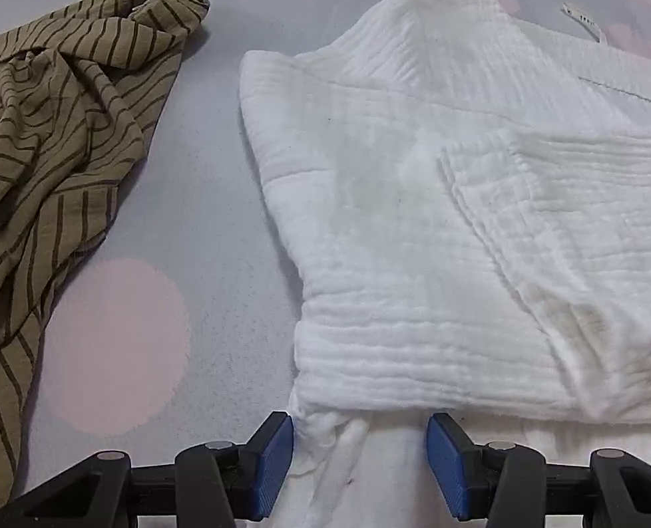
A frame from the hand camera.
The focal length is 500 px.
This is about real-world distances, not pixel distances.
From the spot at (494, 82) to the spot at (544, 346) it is 0.169 metres.
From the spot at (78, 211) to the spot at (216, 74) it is 0.114 metres.
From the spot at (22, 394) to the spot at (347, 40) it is 0.240 metres.
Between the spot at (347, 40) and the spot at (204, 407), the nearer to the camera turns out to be the spot at (204, 407).
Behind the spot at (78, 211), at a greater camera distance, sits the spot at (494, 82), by 0.070 metres.
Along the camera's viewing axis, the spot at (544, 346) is 0.152 metres out.
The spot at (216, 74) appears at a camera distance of 0.256 metres.
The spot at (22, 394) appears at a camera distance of 0.149 metres.
